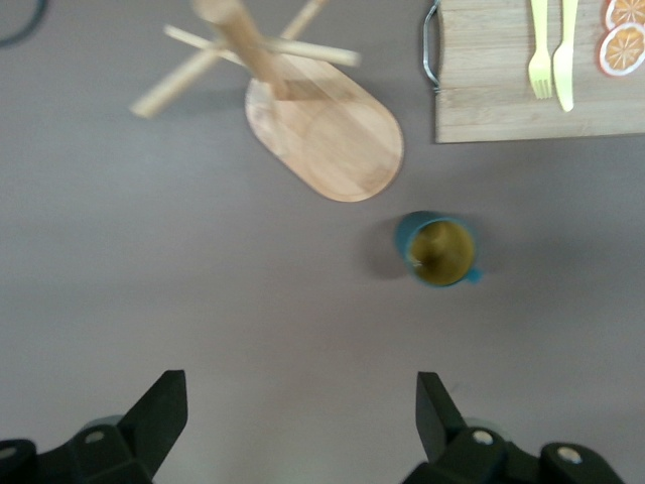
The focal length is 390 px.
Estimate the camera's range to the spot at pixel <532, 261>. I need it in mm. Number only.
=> 546
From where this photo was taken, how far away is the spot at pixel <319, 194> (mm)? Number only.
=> 532
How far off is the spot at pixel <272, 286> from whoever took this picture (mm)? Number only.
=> 558
